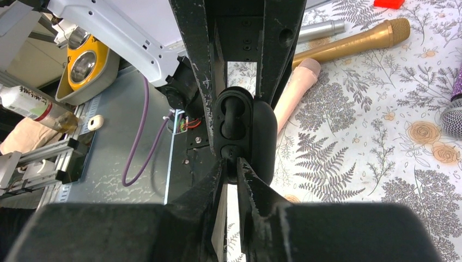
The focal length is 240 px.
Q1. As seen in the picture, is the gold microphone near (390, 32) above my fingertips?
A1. Yes.

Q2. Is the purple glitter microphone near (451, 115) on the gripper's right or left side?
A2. Right.

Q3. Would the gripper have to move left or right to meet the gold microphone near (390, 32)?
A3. Right.

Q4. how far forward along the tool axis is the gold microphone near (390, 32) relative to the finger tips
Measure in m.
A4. 0.322 m.

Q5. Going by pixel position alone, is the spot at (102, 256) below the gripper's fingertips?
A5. Yes.

